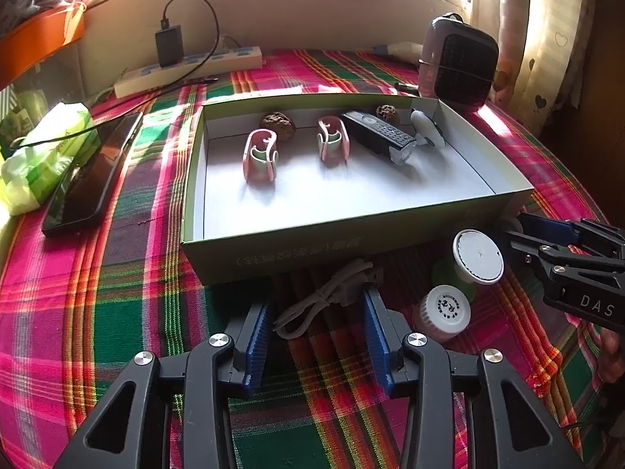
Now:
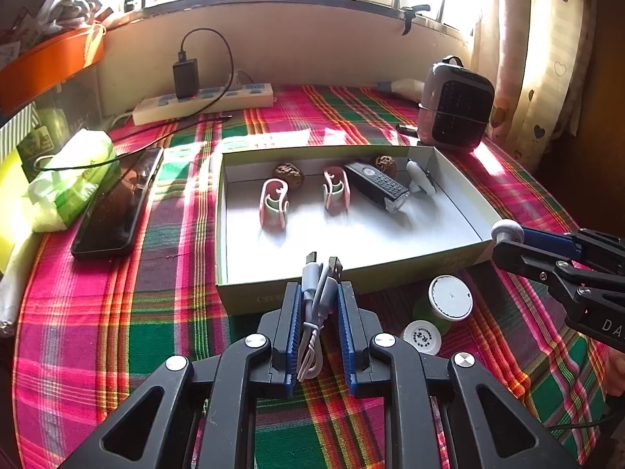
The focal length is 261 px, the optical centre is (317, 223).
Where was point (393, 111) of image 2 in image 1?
[391, 72]
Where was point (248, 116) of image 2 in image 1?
[235, 77]
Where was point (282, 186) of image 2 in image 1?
[271, 135]
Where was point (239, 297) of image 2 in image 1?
[215, 261]
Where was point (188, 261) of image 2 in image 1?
[161, 226]
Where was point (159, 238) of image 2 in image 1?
[131, 203]
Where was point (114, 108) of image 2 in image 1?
[97, 85]
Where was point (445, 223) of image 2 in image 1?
[457, 177]
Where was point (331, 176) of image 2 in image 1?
[327, 125]
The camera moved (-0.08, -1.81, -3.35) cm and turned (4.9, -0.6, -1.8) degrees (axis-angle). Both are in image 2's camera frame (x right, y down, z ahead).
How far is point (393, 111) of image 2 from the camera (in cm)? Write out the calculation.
Match in image 1: (391, 72)
Lens distortion: too large to triangulate
Depth ≈ 46.2 cm
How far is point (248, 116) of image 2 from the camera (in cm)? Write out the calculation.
Match in image 1: (235, 77)
Lens distortion: too large to triangulate
Depth ≈ 37.6 cm
